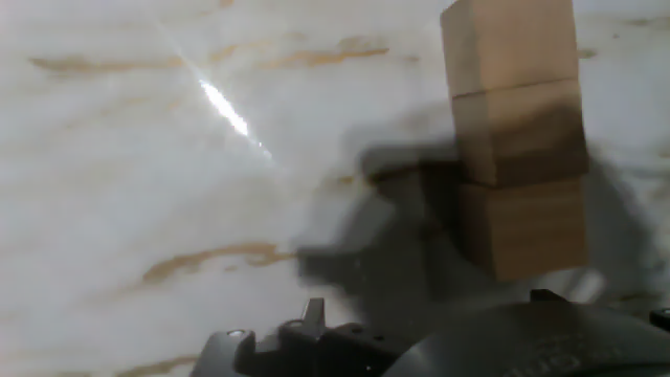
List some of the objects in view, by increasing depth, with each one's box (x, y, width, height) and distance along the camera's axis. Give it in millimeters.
1. wooden block: [441, 0, 137, 96], 260 mm
2. wooden block: [452, 80, 136, 106], 270 mm
3. wooden block: [460, 179, 127, 102], 279 mm

